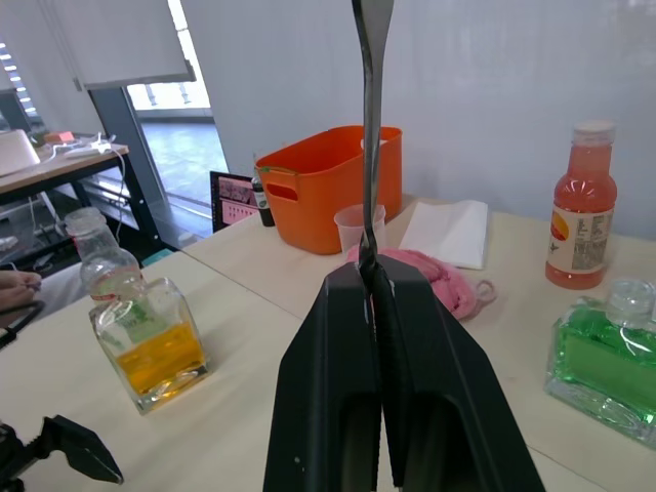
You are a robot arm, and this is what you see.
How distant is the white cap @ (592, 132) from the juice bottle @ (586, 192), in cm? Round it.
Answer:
~6 cm
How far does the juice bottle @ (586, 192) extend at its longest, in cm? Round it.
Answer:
~19 cm
